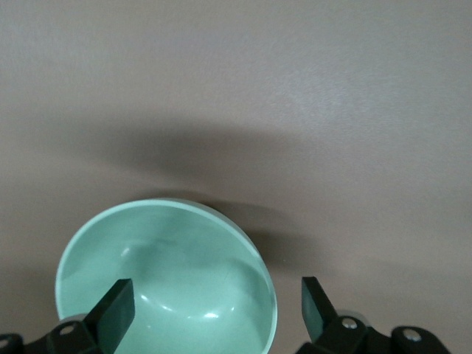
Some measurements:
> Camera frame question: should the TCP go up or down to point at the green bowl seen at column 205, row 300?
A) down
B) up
A
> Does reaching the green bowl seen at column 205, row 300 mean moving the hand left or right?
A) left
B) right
A
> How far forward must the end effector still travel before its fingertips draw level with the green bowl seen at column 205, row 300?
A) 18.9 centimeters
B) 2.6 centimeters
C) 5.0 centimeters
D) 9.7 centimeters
C
